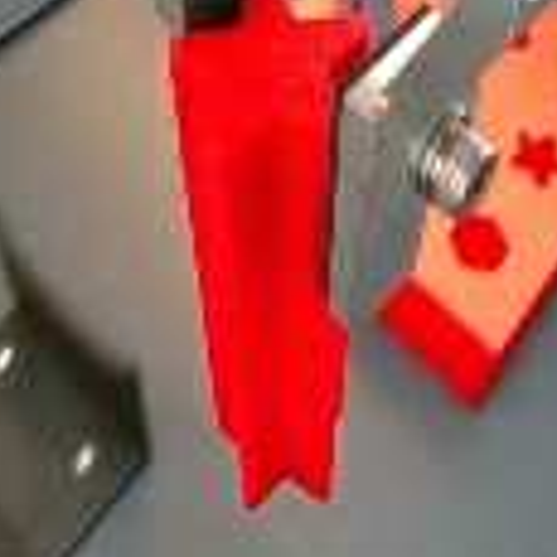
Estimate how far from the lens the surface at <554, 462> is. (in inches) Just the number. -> 17.6
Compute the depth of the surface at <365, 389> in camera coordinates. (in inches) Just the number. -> 18.3
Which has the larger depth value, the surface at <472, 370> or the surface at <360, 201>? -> surface at <472, 370>
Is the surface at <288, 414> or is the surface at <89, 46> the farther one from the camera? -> surface at <89, 46>
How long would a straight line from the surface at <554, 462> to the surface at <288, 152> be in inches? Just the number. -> 14.7
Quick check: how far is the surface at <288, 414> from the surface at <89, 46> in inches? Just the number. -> 19.0
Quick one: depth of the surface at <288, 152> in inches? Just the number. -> 4.9
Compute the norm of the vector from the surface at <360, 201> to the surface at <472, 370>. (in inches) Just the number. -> 13.7
